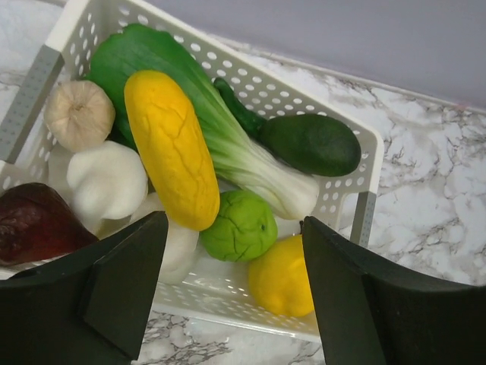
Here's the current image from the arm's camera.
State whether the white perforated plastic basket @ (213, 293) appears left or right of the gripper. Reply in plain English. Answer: Left.
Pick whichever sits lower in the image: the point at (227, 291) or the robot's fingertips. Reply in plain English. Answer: In the image, the point at (227, 291) appears lower than the robot's fingertips.
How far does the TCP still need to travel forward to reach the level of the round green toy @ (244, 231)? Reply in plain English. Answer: 4.9 cm along the approach axis.
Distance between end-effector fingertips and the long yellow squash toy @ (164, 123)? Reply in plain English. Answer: 8.7 cm, roughly.
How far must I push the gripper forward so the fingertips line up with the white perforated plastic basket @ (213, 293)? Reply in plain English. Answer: Approx. 2.2 cm.
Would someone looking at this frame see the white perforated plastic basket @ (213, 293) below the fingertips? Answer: Yes.
